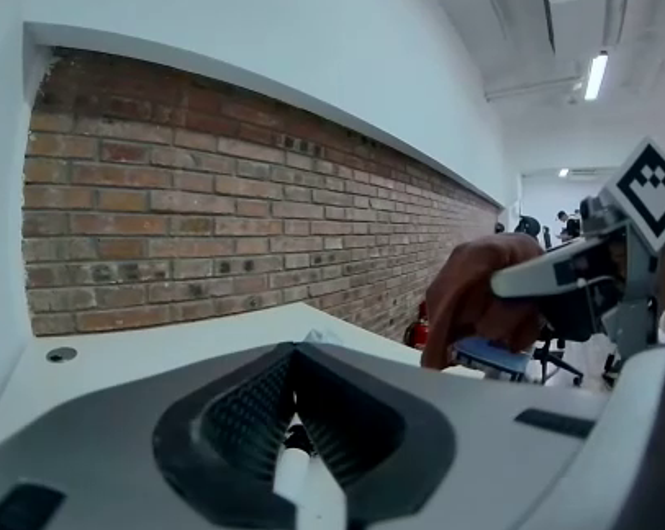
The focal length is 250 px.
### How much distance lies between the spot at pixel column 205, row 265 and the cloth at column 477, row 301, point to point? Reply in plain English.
Straight-line distance, the spot at pixel column 205, row 265 to the cloth at column 477, row 301: 64.0 centimeters.

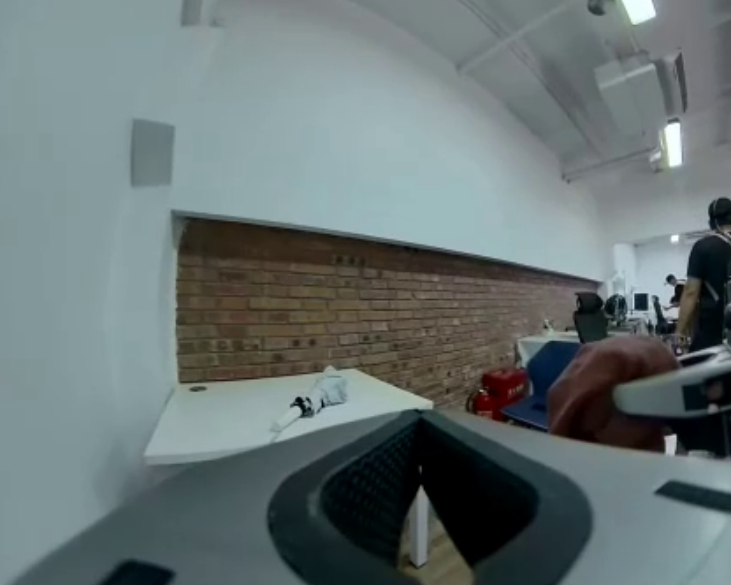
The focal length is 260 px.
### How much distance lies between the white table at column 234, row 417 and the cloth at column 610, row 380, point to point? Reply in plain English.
Straight-line distance, the white table at column 234, row 417 to the cloth at column 610, row 380: 90.3 centimeters.

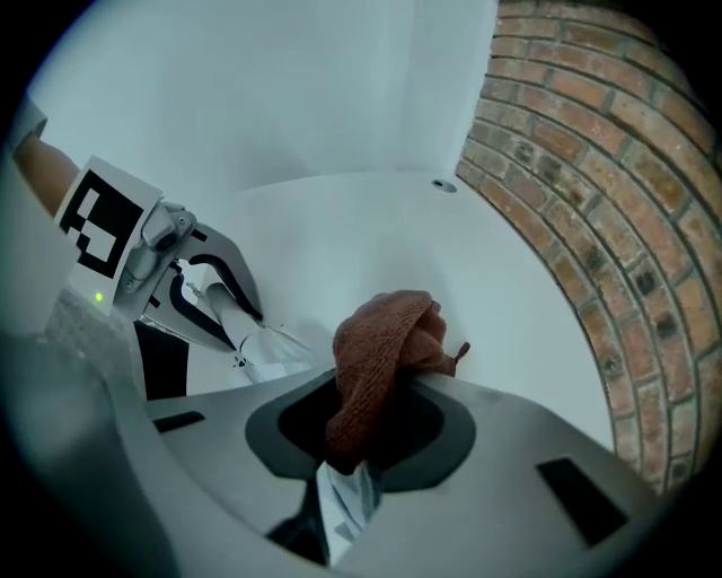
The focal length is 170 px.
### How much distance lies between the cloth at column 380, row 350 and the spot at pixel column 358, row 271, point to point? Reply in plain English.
Straight-line distance, the cloth at column 380, row 350 to the spot at pixel column 358, row 271: 15.9 centimeters.

